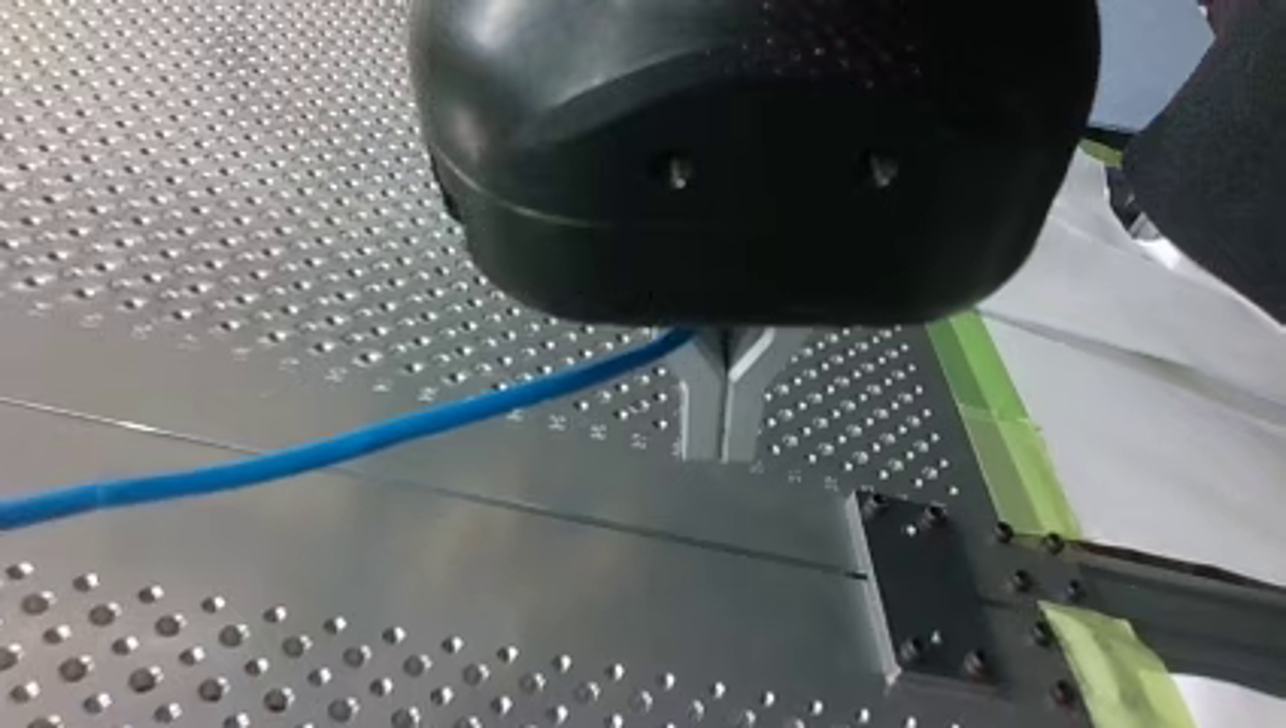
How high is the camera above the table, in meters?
around 0.287 m
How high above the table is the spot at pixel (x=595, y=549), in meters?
around 0.000 m
